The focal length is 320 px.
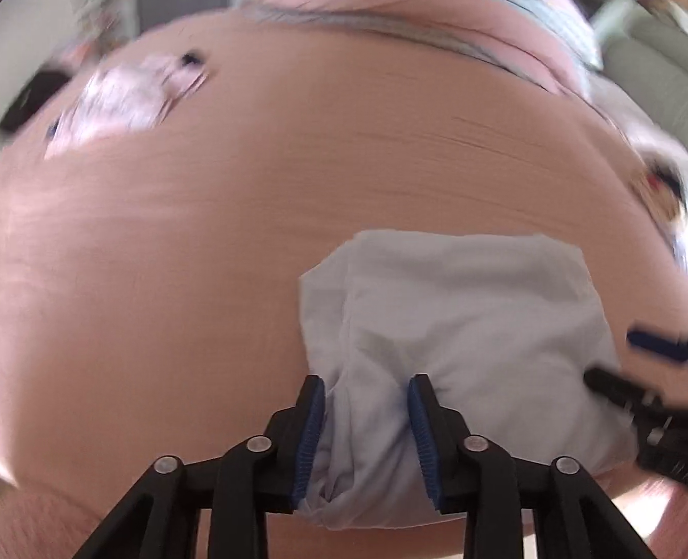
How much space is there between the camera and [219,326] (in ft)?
0.567

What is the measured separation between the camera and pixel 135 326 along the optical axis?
0.542 feet

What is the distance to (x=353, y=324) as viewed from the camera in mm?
145

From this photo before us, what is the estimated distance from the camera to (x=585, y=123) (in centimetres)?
52.4

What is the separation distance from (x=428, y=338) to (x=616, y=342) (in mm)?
206

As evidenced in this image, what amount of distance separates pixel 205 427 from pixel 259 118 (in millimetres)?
301

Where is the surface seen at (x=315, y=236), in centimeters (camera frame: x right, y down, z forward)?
(-2.0, -3.0, 21.8)

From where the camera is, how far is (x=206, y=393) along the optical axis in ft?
0.493

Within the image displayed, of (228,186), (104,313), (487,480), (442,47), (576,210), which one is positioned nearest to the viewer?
(487,480)

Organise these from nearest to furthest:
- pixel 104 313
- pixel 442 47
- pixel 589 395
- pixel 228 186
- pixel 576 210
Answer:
pixel 589 395, pixel 104 313, pixel 228 186, pixel 576 210, pixel 442 47

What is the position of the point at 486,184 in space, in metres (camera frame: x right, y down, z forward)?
(0.140, -0.098, 0.282)

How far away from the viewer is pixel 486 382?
0.138m

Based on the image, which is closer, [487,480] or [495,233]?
[487,480]

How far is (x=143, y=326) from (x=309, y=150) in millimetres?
206

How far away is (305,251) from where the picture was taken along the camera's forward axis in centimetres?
20.9

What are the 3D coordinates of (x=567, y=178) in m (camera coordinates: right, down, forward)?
(0.298, -0.144, 0.331)

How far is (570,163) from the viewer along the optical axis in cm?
36.2

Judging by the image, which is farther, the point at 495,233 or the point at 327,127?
the point at 327,127

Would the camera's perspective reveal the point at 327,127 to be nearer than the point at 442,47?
Yes

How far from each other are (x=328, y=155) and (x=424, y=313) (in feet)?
0.609

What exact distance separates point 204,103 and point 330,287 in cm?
32.6

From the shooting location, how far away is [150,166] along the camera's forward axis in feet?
0.809

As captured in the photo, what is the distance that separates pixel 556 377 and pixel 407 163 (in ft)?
0.737
